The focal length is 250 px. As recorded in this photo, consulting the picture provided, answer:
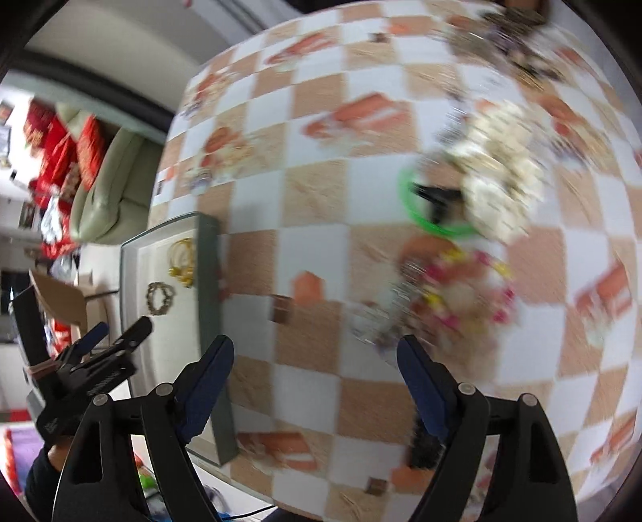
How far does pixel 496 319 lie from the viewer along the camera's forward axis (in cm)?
14.8

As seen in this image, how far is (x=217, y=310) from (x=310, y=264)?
0.116 metres

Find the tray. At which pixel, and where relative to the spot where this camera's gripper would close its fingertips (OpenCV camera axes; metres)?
(206, 304), offset (-0.110, -0.006, 0.104)

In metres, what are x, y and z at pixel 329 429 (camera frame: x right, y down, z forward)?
(0.013, 0.142, 0.195)

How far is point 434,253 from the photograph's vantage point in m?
0.172

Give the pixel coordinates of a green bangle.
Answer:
(431, 204)

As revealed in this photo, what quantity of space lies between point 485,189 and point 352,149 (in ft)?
0.407

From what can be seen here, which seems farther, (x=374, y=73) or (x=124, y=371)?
(x=374, y=73)

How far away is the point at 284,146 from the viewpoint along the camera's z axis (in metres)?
0.234

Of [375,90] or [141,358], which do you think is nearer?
[375,90]

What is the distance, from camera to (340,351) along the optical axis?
197 mm

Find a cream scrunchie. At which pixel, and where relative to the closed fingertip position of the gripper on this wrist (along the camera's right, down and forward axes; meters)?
(498, 180), offset (0.120, -0.099, -0.007)

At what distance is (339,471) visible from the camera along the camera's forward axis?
186mm

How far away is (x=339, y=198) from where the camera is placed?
0.206 meters

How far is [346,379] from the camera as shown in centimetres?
19.3

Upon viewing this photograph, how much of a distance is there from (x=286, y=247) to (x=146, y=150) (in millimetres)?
1036

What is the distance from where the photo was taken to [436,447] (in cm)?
14.7

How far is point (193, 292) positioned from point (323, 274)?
163 mm

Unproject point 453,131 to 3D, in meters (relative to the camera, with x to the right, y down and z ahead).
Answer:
(0.121, -0.126, 0.166)

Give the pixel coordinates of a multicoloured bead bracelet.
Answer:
[453, 289]
